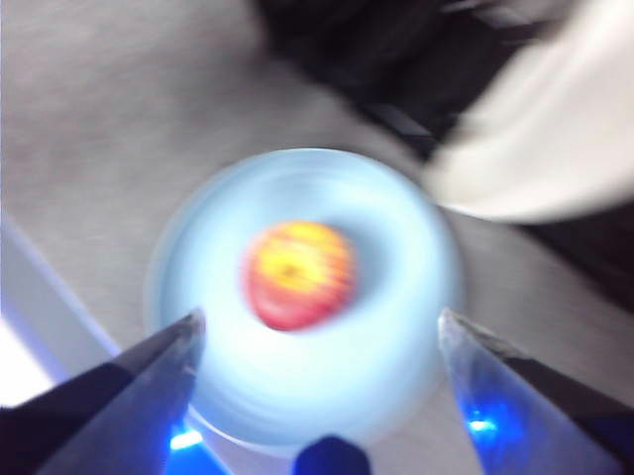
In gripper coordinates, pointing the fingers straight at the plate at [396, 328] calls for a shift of 1.9 in right and 3.6 in down.
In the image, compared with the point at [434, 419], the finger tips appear higher.
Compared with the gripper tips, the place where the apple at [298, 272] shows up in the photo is higher.
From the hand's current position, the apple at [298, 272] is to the left.
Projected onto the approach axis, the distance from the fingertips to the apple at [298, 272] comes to 4.8 in.
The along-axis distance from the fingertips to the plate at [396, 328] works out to 5.9 in.
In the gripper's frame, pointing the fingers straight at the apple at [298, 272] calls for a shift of 0.6 in left and 1.5 in down.
